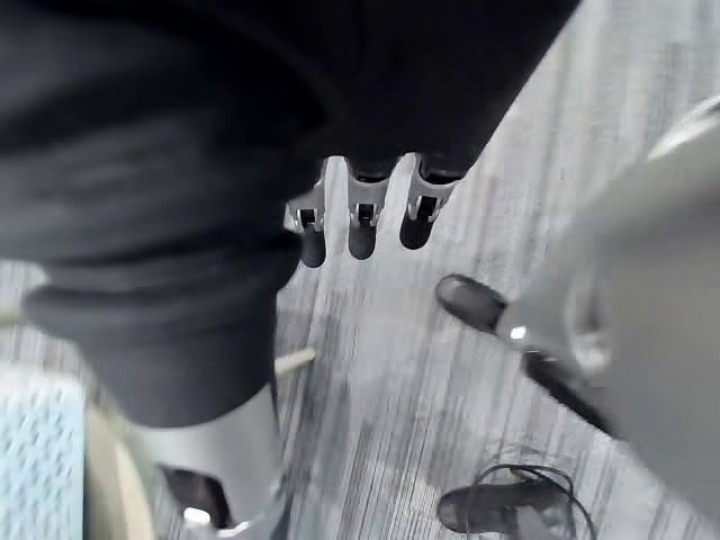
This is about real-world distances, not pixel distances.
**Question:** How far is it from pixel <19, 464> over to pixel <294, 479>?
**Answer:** around 0.556 m

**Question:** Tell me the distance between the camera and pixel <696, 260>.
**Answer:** around 0.101 m

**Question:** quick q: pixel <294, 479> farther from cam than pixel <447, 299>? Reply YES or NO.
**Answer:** YES

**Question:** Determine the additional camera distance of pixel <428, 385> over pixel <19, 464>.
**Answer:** around 0.394 m

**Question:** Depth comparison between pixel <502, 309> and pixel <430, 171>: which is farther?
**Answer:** pixel <502, 309>

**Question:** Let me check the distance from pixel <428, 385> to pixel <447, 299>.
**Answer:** around 0.162 m

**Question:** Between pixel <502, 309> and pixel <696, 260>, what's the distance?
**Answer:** around 0.445 m

